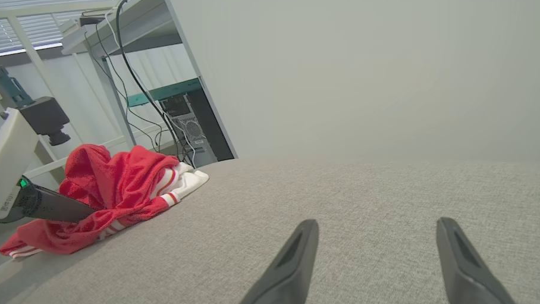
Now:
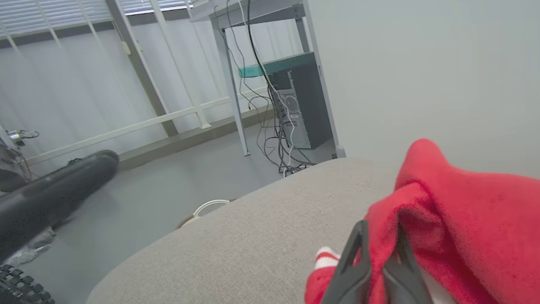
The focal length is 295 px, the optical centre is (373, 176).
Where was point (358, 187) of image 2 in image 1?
[216, 181]
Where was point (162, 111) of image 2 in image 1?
[48, 159]
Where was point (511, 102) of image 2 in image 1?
[385, 82]
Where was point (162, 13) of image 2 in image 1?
[36, 52]
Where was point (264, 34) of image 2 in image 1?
[163, 64]
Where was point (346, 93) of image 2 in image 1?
[236, 102]
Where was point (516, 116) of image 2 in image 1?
[393, 95]
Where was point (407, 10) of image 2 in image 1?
[273, 5]
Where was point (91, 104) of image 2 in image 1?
out of view
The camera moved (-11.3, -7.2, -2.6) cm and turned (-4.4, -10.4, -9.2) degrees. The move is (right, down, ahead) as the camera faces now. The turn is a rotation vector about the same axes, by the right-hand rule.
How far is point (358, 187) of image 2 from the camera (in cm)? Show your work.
In image 1: (216, 181)
Lens distortion: small
Without the rotation = (216, 181) rotated by (4.4, 10.4, 9.2) degrees = (281, 139)
Parallax in x = 281 - 358 = -77 px
Pixels from centre = 281 - 373 = -92 px
Depth = (focal length × move right - pixels from centre × move ahead) / parallax = (295 × (-11.3) - (-92) × (-2.6)) / (-77) = (-3333.5 - 239.2) / (-77) = -3572.7 / (-77) = 46.4 cm
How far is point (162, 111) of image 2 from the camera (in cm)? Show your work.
In image 1: (48, 159)
Lens distortion: too large to triangulate
Estimated depth ≈ 200.1 cm
